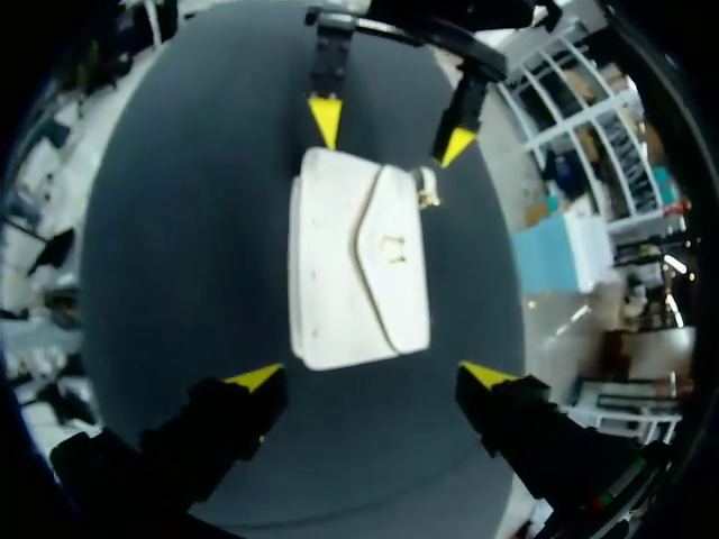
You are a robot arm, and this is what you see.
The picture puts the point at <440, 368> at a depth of 1.0 feet.
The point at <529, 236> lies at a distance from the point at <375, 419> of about 5.8 feet.
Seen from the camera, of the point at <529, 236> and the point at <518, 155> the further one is the point at <518, 155>.
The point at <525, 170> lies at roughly 6.6 feet from the camera.
